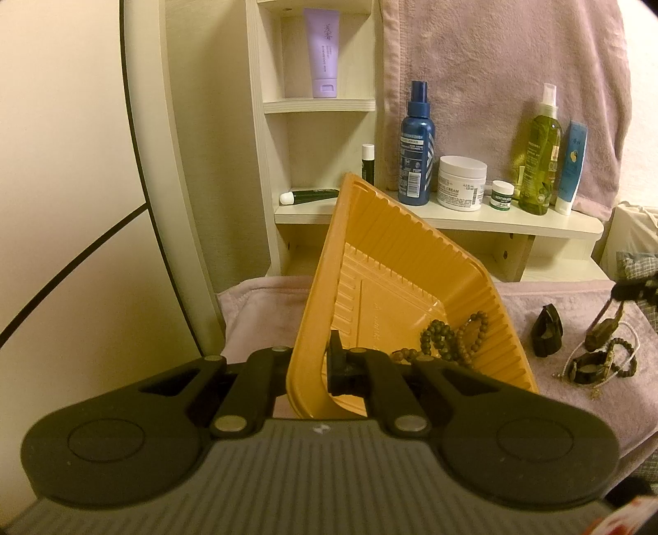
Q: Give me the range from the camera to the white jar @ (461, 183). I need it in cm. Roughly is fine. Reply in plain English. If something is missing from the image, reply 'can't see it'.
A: The depth is 33 cm.
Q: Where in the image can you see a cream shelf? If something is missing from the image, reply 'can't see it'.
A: (473, 220)
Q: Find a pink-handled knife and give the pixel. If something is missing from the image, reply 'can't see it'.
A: can't see it
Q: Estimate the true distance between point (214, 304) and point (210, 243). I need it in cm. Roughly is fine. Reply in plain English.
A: approx 12 cm
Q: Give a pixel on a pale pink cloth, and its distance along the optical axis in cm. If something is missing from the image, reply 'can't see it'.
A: (263, 313), 35 cm
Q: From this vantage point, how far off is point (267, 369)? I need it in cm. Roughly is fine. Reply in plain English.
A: Roughly 9 cm.
